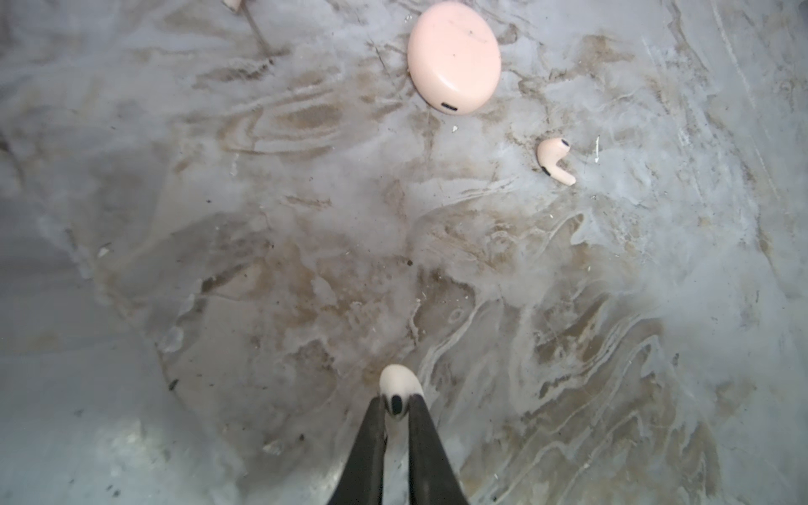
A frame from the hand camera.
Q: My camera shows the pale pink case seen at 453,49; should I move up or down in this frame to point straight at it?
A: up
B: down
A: A
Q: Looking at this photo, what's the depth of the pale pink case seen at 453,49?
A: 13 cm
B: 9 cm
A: A
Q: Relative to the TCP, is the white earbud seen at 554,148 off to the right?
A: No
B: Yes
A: B
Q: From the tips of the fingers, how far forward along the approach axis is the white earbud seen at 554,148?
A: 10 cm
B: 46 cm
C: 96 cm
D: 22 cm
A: A
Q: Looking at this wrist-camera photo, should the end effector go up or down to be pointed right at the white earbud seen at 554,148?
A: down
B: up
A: B
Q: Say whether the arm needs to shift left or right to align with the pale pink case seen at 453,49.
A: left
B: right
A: B
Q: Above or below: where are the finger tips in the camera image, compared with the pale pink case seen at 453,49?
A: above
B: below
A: B
